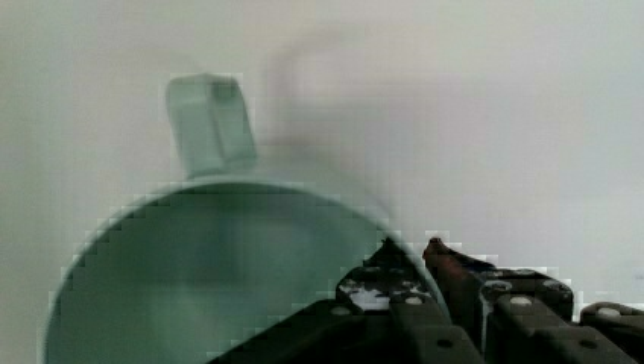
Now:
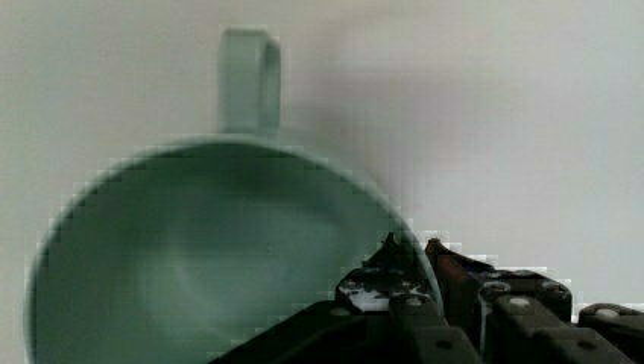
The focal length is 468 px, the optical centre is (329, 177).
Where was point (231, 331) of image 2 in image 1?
out of view
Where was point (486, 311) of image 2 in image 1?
on the gripper
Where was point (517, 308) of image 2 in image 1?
on the gripper
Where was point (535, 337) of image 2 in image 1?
on the gripper
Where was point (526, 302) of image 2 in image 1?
on the gripper
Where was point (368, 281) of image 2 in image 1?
on the gripper
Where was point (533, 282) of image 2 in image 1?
on the gripper
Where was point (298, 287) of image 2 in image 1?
out of view
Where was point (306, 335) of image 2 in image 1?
on the gripper
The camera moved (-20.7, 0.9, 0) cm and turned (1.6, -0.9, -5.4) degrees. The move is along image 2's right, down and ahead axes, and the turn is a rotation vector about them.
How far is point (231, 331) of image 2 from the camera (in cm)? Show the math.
Same point in image 1: out of view, so can't triangulate
Depth by eye ~ 20.0 cm
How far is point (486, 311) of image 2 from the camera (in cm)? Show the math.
Same point in image 1: it moves with the camera, so can't triangulate
Depth by eye ~ 12.2 cm
